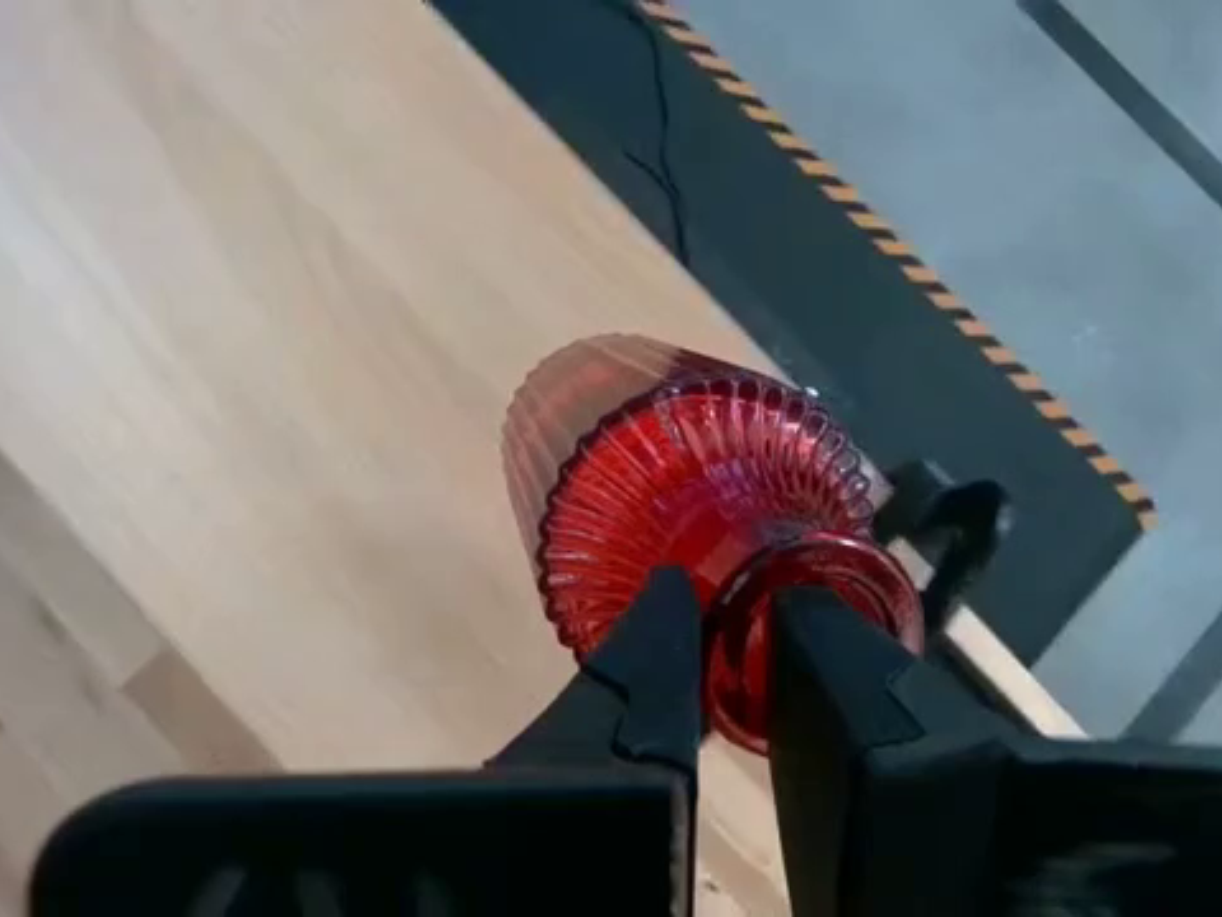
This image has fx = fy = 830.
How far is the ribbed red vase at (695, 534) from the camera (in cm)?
13.0
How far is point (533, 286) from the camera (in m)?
0.27
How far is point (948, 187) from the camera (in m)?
1.45
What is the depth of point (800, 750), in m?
0.07
